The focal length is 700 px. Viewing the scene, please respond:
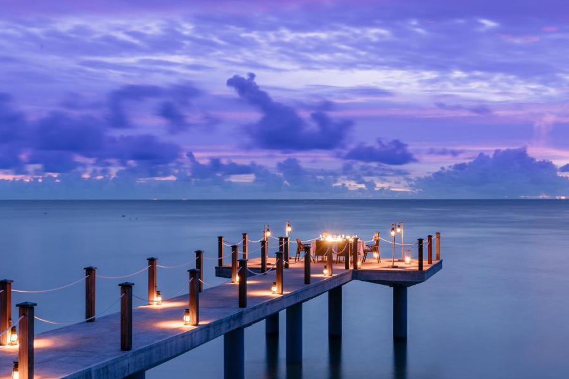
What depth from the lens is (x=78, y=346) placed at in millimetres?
11958

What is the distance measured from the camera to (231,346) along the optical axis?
16521 mm

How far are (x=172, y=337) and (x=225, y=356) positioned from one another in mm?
4486

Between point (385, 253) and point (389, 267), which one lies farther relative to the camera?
point (385, 253)

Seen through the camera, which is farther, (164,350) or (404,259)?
(404,259)

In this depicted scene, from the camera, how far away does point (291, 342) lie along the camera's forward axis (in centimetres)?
2194

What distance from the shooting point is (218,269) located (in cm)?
2356

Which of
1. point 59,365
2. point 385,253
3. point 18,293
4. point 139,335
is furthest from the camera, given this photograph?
point 385,253

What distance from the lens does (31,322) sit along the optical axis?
32.7ft

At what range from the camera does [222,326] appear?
46.9 ft

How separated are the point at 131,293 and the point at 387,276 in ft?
39.1

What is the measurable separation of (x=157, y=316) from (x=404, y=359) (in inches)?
444

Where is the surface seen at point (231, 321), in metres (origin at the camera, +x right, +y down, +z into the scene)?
(-1.11, 2.76, 14.65)

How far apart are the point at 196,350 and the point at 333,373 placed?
521cm

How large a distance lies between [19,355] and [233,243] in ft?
200

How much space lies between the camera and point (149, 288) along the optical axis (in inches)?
653

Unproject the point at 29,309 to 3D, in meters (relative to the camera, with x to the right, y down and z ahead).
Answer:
(-3.59, 1.69, 9.90)

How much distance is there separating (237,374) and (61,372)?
7.31m

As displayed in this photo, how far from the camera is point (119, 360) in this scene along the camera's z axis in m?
11.1

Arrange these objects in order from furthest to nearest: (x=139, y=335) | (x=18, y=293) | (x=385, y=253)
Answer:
(x=385, y=253), (x=18, y=293), (x=139, y=335)

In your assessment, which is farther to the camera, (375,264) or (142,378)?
(375,264)

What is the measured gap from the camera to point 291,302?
17666 mm

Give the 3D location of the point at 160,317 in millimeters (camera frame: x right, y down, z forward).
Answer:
(-2566, 2657, 14533)
